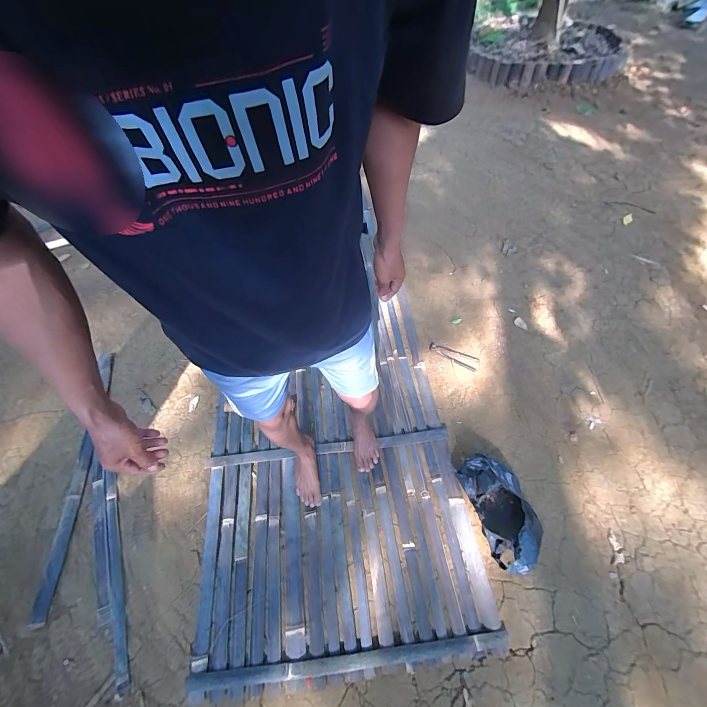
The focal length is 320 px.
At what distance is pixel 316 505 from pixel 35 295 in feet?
3.12

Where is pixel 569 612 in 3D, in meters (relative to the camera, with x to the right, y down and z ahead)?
(0.625, 0.749, 0.927)

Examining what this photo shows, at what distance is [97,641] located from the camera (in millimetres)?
899

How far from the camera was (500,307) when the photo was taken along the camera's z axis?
157.5 centimetres

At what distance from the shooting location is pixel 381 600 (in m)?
0.95

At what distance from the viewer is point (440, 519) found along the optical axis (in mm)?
1068

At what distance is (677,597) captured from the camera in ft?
3.02

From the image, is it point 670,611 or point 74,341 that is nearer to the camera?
point 74,341

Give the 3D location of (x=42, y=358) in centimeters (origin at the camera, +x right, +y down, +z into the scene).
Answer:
(-35.2, 0.6, 36.3)

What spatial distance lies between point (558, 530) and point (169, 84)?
1.36 metres

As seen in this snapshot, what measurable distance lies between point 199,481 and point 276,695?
24.91 inches

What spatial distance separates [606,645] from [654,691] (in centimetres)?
12.3

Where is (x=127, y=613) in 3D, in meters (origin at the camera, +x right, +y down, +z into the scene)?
(-0.660, 0.759, 0.936)

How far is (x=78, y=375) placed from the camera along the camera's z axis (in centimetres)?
39.3

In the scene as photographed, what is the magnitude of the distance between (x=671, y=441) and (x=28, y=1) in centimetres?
174.6

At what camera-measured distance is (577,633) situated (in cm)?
90.1

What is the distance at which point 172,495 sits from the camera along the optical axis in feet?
3.62

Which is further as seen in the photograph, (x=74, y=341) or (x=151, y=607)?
(x=151, y=607)

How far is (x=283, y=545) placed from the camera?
102.9cm

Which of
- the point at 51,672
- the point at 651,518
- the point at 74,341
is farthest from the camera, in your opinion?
the point at 651,518

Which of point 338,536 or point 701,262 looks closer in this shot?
point 338,536

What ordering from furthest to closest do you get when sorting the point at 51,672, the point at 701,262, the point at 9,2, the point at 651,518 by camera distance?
1. the point at 701,262
2. the point at 651,518
3. the point at 51,672
4. the point at 9,2

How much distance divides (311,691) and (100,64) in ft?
4.06
